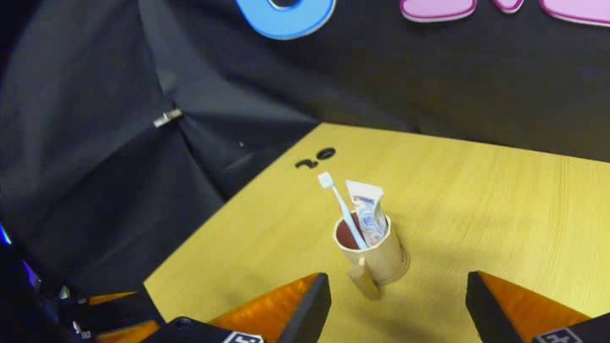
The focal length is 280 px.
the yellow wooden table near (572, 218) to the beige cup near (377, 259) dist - 321 millimeters
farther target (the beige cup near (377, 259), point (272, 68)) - Point (272, 68)
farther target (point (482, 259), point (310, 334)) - Point (482, 259)
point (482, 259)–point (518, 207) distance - 128 millimeters
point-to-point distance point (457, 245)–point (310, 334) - 334 millimeters
